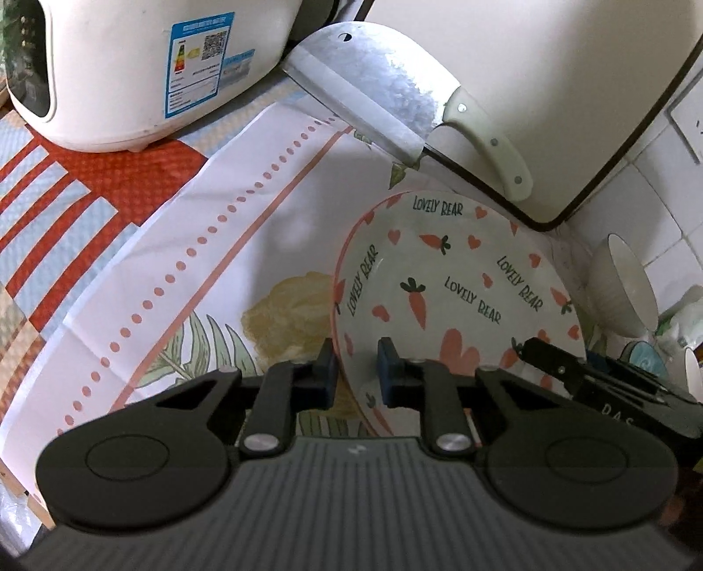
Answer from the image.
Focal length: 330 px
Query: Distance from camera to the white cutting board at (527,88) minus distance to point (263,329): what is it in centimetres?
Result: 4.6 cm more distance.
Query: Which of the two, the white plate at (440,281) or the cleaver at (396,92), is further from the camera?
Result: That would be the cleaver.
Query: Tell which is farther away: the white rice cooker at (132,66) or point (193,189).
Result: Farther: point (193,189)
